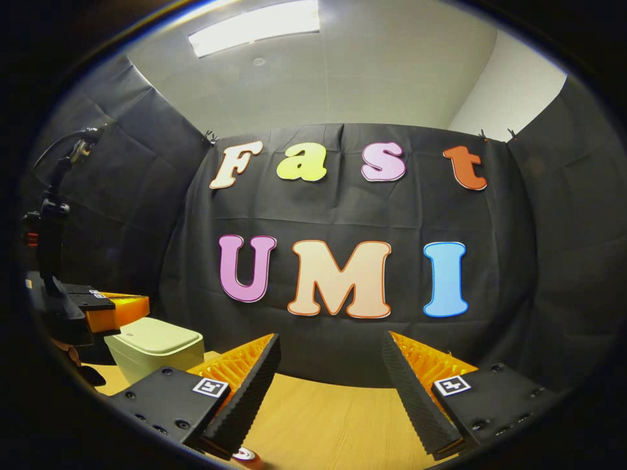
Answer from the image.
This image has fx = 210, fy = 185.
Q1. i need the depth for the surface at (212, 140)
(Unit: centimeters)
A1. Approx. 116.4cm.

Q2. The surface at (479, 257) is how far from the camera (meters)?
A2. Approx. 0.584m.

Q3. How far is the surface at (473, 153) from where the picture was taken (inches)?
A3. Approx. 28.9in.

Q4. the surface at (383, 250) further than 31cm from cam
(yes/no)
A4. Yes.

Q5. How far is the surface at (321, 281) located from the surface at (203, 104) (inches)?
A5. Approx. 111.1in.

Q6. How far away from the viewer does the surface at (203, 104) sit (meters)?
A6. Approx. 1.879m.

